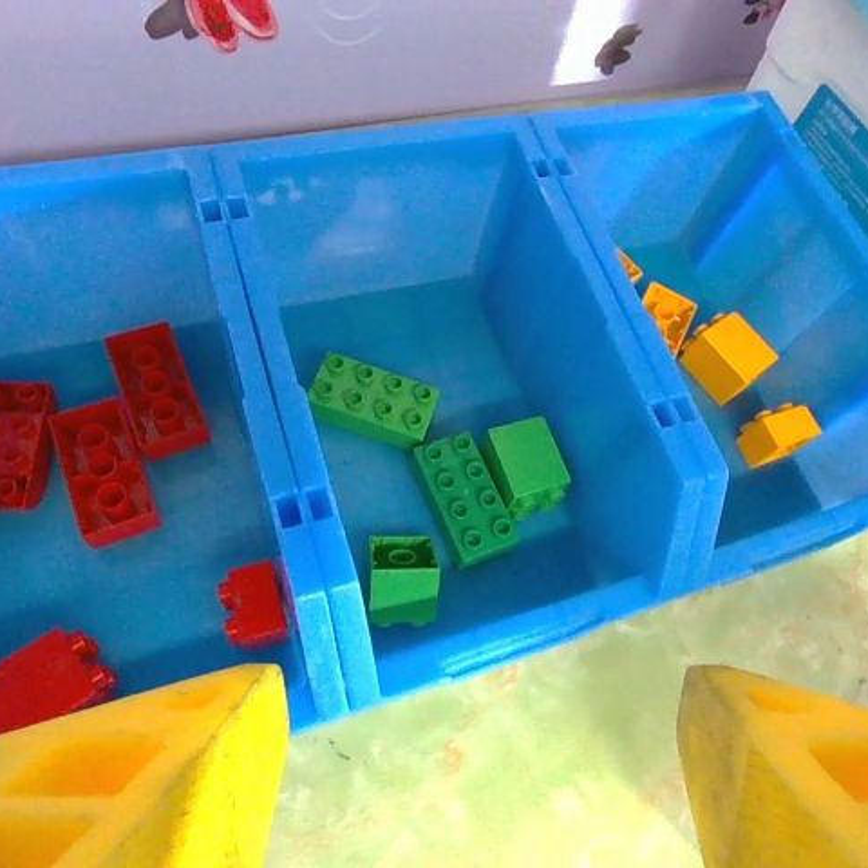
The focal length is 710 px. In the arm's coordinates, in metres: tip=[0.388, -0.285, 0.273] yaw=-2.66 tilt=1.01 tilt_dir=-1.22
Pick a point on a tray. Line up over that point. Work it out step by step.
Tray: pixel (384, 152)
Going straight down, the gripper lands at: (366, 762)
Gap right in the image ~ -0.020 m (as if seen from straight overhead; perspective puts the point's pixel right of the landing spot)
Gap up in the image ~ 0.249 m
Image right, in the arm's axes = (cos(yaw), sin(yaw)) = (cos(-2.66), sin(-2.66)) = (-0.886, -0.463)
Image up, in the arm's axes = (-sin(yaw), cos(yaw)) = (0.463, -0.886)
Move = gap right * image right + gap up * image up = -0.020 * (-0.886, -0.463) + 0.249 * (0.463, -0.886) = (0.133, -0.211) m
Target = tip + move = (0.388, -0.285) + (0.133, -0.211) = (0.521, -0.496) m
Distance to move = sqrt(0.133**2 + (-0.211)**2) = 0.249 m
Lined up already (within 0.02 m)? 0.249 >= 0.02, so no
